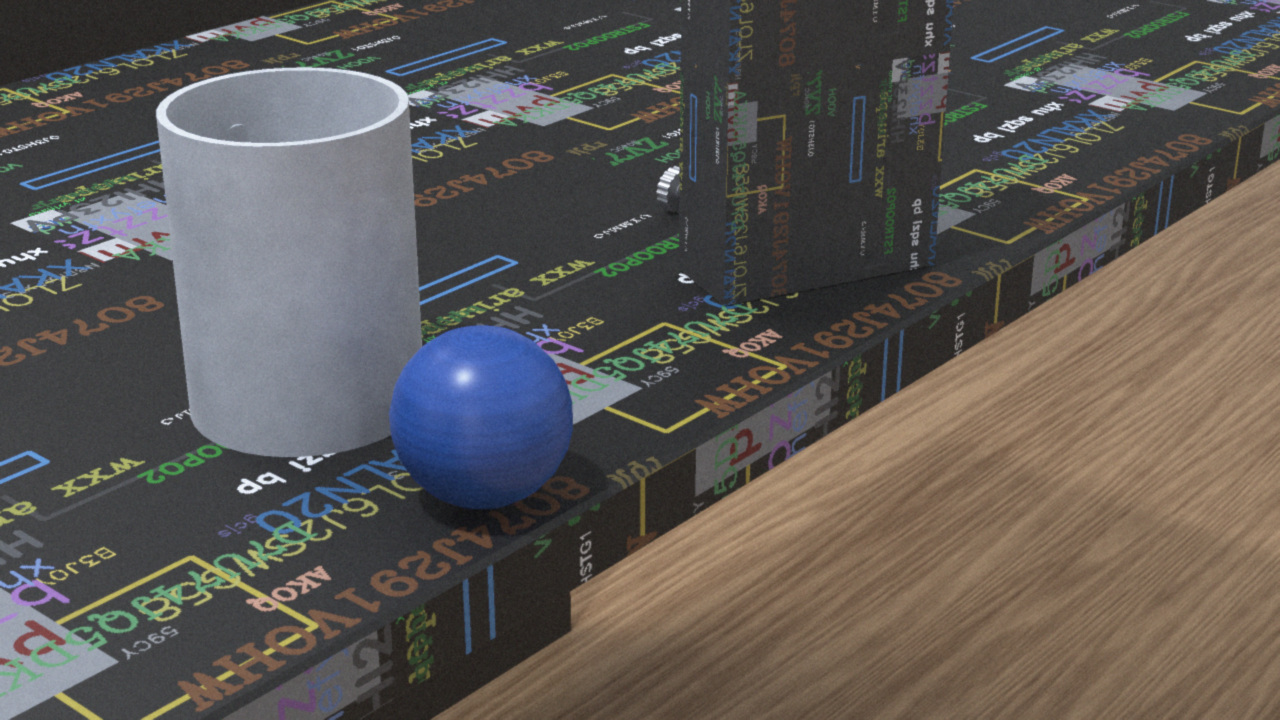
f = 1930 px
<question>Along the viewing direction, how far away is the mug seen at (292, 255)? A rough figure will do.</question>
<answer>604mm</answer>
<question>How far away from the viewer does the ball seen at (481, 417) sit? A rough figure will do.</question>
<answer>570mm</answer>
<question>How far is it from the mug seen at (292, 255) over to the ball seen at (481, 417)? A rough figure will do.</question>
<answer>86mm</answer>
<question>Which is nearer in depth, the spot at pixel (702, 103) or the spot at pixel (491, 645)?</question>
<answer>the spot at pixel (702, 103)</answer>
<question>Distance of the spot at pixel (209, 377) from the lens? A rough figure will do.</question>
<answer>632mm</answer>
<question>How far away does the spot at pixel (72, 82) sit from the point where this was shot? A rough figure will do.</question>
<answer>998mm</answer>
